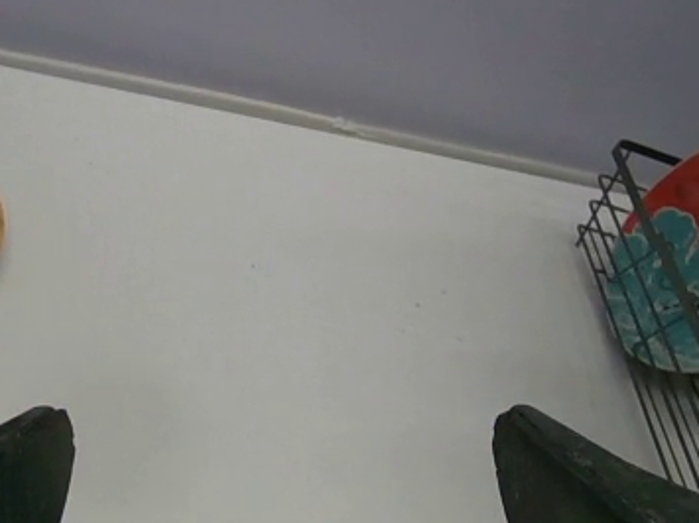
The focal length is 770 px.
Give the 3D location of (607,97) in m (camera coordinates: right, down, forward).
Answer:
(0.280, -0.177, 0.871)

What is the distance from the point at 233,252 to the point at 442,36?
326 mm

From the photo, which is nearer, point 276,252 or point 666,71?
point 276,252

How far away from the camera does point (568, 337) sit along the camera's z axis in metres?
0.689

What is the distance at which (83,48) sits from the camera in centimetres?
69.4

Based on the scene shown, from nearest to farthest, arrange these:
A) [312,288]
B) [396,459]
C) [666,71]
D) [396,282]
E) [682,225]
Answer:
[396,459]
[312,288]
[396,282]
[682,225]
[666,71]

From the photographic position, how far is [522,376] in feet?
2.061

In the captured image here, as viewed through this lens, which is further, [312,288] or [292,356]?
[312,288]

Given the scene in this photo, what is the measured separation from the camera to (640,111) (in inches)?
35.30

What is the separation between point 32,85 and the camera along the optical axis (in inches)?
24.86

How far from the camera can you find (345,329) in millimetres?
583

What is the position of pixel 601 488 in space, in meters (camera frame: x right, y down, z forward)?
(0.032, 0.029, 0.098)

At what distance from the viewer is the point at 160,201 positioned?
1.953 feet

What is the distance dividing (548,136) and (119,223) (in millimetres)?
527

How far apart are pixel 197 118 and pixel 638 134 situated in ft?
1.718

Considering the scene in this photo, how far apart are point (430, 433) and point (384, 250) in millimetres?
182

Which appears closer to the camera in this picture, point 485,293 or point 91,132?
point 91,132

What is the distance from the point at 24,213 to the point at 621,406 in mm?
499

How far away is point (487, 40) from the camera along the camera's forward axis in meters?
0.782

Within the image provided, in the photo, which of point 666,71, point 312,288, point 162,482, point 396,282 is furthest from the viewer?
point 666,71

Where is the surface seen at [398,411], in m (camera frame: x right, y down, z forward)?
(0.035, 0.108, 0.548)

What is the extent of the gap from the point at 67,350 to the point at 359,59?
0.431 metres

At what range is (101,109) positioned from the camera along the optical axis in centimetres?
64.5
